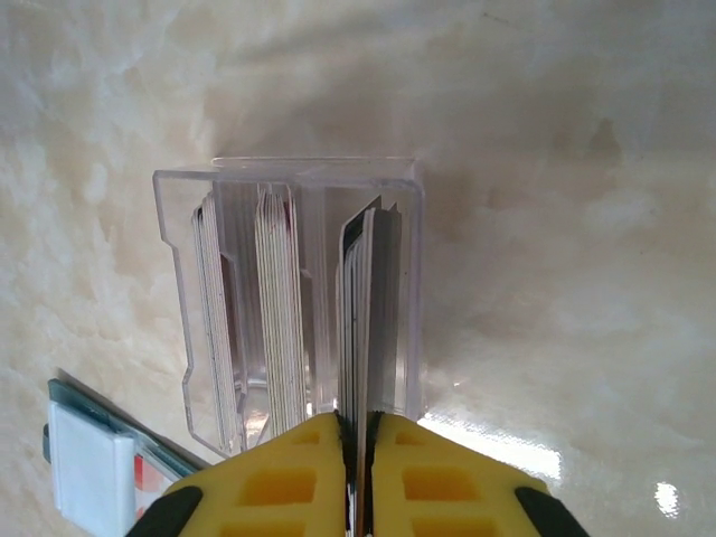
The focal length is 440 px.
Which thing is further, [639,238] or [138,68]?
[138,68]

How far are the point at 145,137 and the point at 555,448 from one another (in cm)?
21.8

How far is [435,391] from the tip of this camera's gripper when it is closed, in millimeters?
84

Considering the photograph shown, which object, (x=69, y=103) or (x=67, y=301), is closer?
(x=69, y=103)

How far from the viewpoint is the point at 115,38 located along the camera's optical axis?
19.8 centimetres

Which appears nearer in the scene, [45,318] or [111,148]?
[111,148]

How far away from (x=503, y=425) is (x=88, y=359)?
0.253m

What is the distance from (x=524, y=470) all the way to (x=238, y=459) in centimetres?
13.0

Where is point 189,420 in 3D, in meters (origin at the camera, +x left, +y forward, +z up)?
(0.094, 0.245, -0.082)

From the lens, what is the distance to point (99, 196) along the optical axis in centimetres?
23.2

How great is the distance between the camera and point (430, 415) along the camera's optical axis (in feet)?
0.575

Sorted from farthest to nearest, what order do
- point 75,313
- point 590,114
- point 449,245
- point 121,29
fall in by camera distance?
point 75,313, point 121,29, point 449,245, point 590,114

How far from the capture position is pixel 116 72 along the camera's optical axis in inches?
7.99

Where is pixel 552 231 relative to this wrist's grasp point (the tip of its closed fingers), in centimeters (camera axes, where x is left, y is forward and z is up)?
(-6.0, 4.5, 4.9)

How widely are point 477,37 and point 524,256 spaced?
0.070 metres

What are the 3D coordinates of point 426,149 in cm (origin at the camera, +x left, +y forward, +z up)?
(-2.3, 14.9, 4.2)

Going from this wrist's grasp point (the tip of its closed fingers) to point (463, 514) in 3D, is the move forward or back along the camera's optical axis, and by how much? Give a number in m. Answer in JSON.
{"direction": "back", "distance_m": 0.036}

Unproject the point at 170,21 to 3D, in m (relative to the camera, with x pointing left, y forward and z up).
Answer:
(0.079, 0.182, 0.105)

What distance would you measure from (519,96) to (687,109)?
0.142 feet

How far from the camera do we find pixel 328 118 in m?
0.162

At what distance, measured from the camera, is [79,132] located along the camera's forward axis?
225mm

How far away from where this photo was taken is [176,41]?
184mm

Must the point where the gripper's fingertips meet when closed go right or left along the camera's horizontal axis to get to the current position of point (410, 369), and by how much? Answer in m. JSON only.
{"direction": "right", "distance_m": 0.019}

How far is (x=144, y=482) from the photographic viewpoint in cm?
26.7

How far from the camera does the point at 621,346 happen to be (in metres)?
0.137

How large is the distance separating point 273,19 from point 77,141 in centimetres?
13.6

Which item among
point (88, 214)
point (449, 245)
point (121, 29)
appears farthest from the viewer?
point (88, 214)
